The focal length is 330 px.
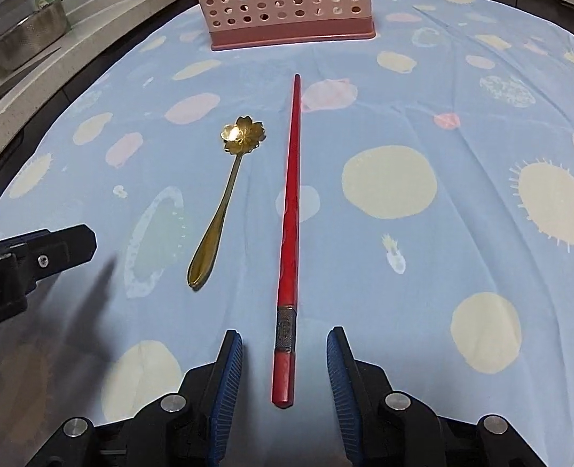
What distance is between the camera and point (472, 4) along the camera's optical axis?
361 mm

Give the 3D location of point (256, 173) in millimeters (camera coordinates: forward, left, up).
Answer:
(189, 18, 34)

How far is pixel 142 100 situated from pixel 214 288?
239 mm

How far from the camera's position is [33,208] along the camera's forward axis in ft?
0.746

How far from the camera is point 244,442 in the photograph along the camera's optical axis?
0.105 metres

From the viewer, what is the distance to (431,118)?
0.196 meters

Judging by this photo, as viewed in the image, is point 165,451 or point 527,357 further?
point 527,357

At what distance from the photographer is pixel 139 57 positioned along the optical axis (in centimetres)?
37.6

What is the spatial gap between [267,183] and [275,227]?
0.106 ft

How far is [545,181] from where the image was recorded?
0.500ft

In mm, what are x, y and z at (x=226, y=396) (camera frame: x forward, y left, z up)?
(89, 18, -48)

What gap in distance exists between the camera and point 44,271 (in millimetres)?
113

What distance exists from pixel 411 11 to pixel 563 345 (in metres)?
0.427

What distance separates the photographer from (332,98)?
22.5 centimetres

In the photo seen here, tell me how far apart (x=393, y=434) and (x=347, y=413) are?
0.018m

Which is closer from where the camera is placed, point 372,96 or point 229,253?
point 229,253

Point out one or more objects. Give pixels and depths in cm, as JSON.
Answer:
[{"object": "spotted cloth", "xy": [470, 124], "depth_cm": 18.8}, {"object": "red chopstick", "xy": [289, 220], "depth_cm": 16.2}]

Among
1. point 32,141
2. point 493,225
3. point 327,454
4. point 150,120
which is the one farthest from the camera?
point 32,141
